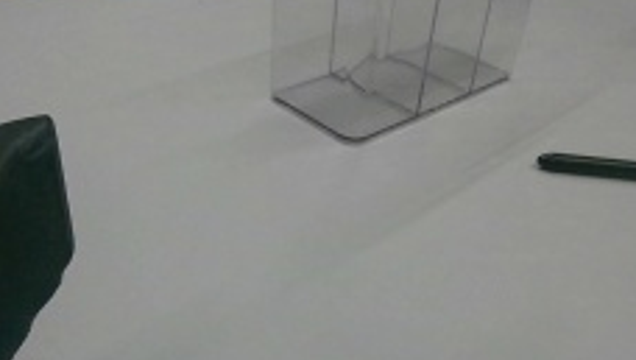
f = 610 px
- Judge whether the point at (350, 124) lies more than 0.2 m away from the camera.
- yes
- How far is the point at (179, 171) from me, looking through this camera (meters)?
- Roughly 0.234 m from the viewpoint.
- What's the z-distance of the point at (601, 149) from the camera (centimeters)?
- The depth is 27.3 cm.
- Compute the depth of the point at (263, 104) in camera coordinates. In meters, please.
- Close to 0.287 m.
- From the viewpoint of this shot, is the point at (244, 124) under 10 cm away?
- no
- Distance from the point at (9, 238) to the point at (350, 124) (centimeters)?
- Somewhere around 19.8 cm.
